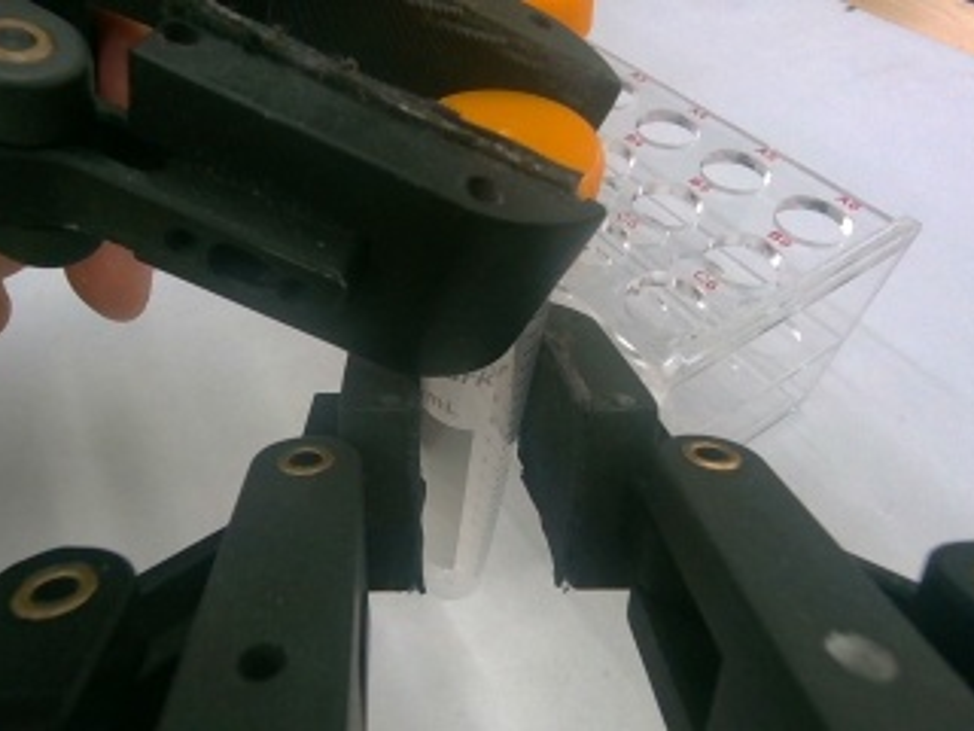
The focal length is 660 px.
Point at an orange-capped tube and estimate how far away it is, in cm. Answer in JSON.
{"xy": [525, 117], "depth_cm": 7.8}
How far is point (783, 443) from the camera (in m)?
0.20
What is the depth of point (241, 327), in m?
0.24
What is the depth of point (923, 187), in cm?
26.5
